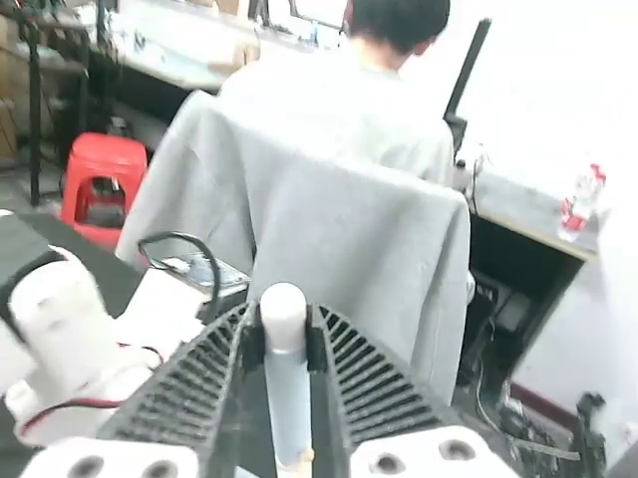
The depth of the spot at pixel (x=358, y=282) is 66.0 cm.
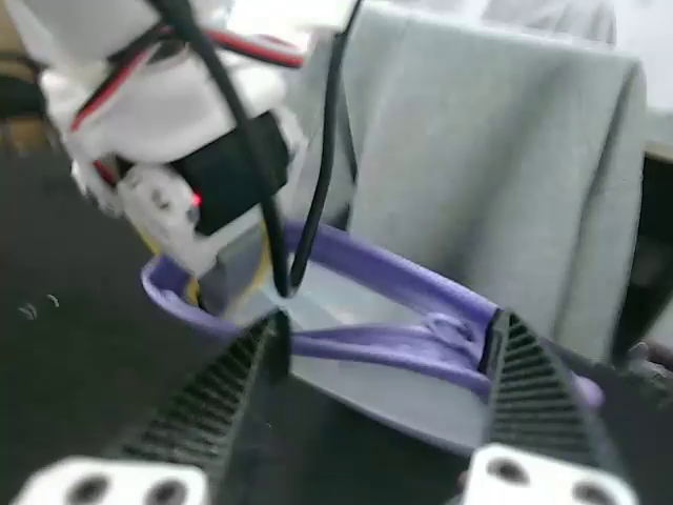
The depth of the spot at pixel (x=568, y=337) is 59.1 cm.
